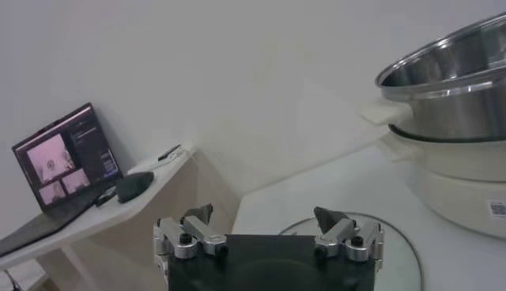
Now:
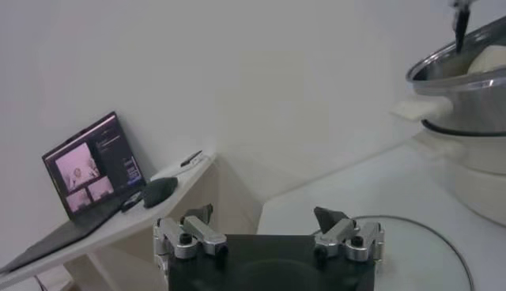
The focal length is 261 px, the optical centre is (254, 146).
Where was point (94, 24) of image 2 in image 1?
[68, 11]
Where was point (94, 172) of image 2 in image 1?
[69, 165]
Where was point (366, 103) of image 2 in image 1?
[342, 103]
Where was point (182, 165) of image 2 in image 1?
[159, 159]
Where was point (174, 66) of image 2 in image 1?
[152, 59]
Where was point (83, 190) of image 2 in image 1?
[57, 183]
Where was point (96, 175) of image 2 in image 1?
[70, 167]
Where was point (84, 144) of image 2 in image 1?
[58, 135]
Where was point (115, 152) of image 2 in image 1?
[90, 144]
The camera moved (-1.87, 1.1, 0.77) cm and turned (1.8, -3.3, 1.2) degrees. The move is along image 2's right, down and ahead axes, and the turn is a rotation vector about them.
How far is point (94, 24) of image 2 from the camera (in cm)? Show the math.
In image 1: (68, 11)
Lens distortion: small
Without the rotation = (68, 11) rotated by (-1.8, 3.3, -1.2) degrees = (90, 30)
Disparity in y = 30 - 24 = 6 px, too small to triangulate
Estimated depth: about 73.1 cm
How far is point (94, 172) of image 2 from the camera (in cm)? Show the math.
In image 1: (69, 165)
Lens distortion: small
Without the rotation = (69, 165) rotated by (-1.8, 3.3, -1.2) degrees = (91, 176)
Disparity in y = 176 - 172 = 4 px, too small to triangulate
Estimated depth: about 84.3 cm
